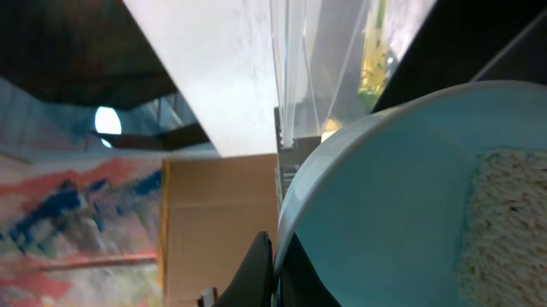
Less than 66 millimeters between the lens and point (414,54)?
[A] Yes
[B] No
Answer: B
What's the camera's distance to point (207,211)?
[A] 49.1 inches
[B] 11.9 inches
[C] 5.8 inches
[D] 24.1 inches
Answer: A
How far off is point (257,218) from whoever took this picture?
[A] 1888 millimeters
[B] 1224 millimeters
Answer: B
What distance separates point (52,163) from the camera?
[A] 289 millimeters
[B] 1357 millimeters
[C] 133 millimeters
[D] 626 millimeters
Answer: B
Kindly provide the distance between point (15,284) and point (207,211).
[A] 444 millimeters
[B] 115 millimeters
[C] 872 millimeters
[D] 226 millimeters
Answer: C
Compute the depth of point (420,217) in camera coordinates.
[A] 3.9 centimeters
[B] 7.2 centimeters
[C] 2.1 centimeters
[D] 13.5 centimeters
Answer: D
